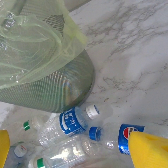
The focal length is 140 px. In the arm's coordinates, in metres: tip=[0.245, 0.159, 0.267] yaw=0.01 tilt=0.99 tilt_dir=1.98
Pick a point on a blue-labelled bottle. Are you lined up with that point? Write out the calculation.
Blue-labelled bottle: pixel (73, 122)
Where the gripper would land if lowered straight down: (125, 147)
Gap right in the picture ≈ -0.100 m
Gap up in the picture ≈ 0.051 m
Picture right, in the arm's axes = (cos(yaw), sin(yaw)) = (cos(0.01), sin(0.01)) = (1.000, 0.010)
Picture up, in the arm's axes = (-sin(yaw), cos(yaw)) = (-0.010, 1.000)
Move = gap right × picture right + gap up × picture up = -0.100 × (1.000, 0.010) + 0.051 × (-0.010, 1.000) = (-0.101, 0.050) m
Goal = tip + move = (0.245, 0.159) + (-0.101, 0.050) = (0.144, 0.209) m
Distance to move = √((-0.101)² + 0.050²) = 0.113 m
Lined up (within 0.02 m)? 0.113 ≥ 0.02, so no
